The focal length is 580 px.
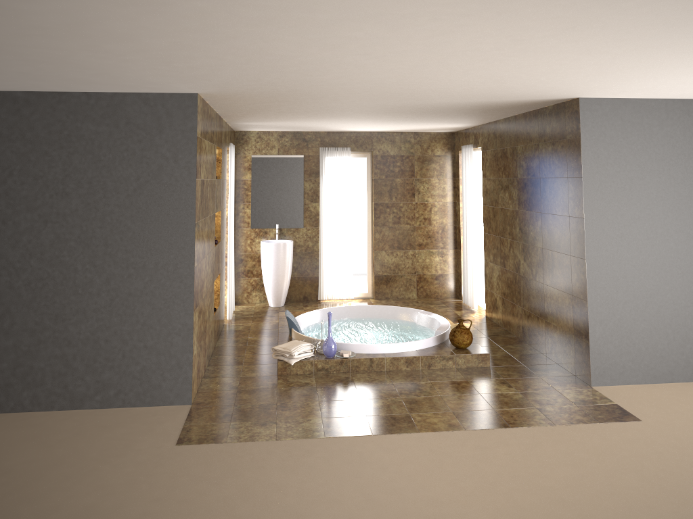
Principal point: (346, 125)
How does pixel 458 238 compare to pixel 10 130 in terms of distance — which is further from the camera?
pixel 458 238

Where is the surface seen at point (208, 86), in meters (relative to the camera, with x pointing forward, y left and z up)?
(4.51, 1.07, 0.30)

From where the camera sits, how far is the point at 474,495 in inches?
130

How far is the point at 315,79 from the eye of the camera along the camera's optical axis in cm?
423

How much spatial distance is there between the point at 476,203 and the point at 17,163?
613 centimetres

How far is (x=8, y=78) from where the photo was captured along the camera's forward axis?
4.15 m

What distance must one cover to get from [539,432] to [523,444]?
24 centimetres

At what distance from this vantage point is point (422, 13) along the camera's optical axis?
256 centimetres

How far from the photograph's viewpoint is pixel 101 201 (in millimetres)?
4709

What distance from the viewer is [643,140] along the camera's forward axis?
5265 mm

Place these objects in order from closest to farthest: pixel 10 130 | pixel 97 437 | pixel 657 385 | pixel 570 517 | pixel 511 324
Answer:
pixel 570 517 < pixel 97 437 < pixel 10 130 < pixel 657 385 < pixel 511 324

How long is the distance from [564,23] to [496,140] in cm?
464

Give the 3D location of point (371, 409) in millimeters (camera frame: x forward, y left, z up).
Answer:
(4519, -196, -2203)

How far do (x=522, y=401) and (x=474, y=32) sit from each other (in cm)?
331

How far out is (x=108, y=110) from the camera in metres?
4.78

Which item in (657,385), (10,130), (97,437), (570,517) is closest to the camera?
(570,517)

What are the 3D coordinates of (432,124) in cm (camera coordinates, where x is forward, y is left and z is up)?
(779, -115, 1)

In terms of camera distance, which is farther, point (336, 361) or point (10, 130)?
point (336, 361)

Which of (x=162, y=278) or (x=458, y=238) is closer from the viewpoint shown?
(x=162, y=278)

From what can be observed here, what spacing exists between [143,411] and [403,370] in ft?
7.52

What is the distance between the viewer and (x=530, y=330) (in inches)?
245

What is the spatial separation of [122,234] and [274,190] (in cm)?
400

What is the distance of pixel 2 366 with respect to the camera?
452 centimetres
